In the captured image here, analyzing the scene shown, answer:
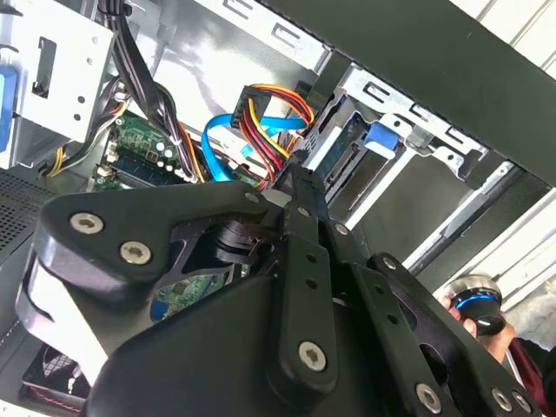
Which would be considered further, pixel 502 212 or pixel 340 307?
pixel 502 212

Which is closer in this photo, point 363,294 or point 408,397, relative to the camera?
point 408,397

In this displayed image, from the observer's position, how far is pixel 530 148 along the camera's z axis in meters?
0.160

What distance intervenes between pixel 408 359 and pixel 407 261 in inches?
5.64

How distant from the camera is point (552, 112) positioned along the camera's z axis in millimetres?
152

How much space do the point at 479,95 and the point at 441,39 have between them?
3.1 cm

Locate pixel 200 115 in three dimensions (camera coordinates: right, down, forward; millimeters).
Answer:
(-74, -90, 336)

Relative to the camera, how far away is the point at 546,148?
160mm

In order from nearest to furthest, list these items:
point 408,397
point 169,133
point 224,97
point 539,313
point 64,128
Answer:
point 408,397, point 64,128, point 169,133, point 224,97, point 539,313

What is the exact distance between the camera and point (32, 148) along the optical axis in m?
0.203

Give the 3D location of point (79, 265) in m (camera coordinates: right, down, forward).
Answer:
(-0.037, 0.011, 0.064)

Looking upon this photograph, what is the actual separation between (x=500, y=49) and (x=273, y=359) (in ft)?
0.494

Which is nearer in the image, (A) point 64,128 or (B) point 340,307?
(B) point 340,307

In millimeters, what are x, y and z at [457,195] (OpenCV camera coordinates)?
(107, -7, 202)

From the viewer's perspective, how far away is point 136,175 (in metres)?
0.321

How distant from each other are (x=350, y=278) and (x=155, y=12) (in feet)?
0.761

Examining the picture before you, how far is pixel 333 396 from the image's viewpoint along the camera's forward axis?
0.214 feet

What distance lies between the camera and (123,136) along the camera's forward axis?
331mm

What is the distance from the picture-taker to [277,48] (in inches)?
5.73

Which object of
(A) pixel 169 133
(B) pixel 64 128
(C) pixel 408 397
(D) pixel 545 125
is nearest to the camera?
(C) pixel 408 397

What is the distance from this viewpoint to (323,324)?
71mm

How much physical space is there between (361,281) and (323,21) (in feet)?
0.336

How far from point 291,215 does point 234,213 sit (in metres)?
0.021
